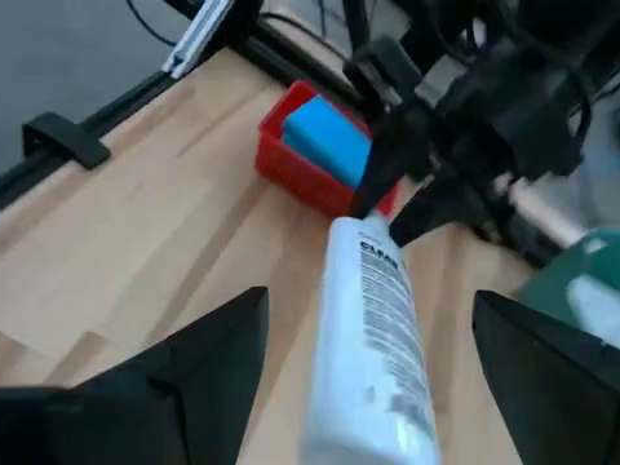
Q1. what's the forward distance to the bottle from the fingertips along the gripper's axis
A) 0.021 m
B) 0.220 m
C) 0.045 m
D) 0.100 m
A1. A

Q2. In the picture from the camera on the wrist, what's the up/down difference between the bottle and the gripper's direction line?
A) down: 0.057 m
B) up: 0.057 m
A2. A

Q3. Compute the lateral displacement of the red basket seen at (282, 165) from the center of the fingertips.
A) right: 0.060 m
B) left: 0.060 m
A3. B

